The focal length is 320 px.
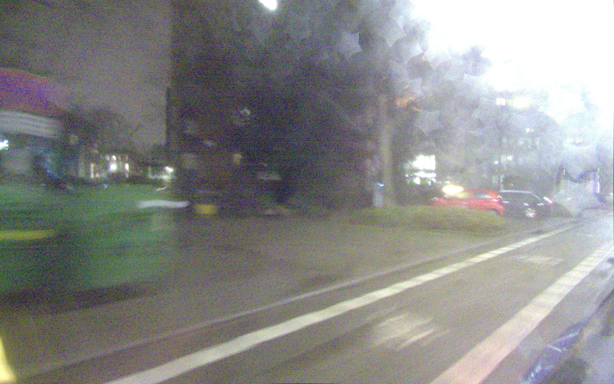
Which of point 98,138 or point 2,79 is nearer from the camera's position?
point 2,79

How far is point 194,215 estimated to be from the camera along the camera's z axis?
14.2m

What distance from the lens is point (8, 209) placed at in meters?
3.55

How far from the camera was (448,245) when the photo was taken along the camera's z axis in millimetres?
8473

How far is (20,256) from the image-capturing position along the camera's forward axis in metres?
3.70

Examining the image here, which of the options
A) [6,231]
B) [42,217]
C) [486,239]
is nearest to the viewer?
[6,231]

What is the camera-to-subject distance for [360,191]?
21.5 m

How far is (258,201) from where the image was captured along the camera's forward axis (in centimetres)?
1658

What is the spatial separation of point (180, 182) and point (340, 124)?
15074mm

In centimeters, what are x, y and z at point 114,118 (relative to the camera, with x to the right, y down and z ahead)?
(-4193, -1502, 7075)

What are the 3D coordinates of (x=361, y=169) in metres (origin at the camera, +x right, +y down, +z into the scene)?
(4.44, -1.38, 24.10)

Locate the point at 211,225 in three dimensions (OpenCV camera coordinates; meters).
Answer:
(-3.33, 1.28, 11.49)

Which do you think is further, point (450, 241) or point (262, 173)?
point (262, 173)

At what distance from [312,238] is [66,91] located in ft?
20.8

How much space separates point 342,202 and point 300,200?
3958 millimetres

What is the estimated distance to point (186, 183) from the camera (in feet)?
83.8

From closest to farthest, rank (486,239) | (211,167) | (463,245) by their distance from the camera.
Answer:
(463,245) → (486,239) → (211,167)

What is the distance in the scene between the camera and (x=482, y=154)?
52798mm

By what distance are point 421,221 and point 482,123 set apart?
64697mm

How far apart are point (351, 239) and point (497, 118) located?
65782mm

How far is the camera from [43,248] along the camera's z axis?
4.11 m

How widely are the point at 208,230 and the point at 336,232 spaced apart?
4.15 m

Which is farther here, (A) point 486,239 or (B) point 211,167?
(B) point 211,167
